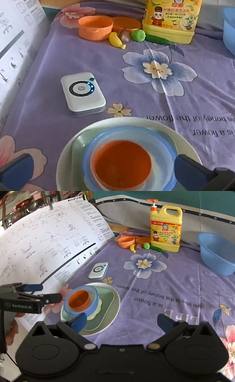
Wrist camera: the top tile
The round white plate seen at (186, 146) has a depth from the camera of 29.5 cm.
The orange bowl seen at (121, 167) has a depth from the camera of 24.3 cm.
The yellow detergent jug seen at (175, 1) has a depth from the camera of 51.4 cm.
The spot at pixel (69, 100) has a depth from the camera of 35.2 cm.
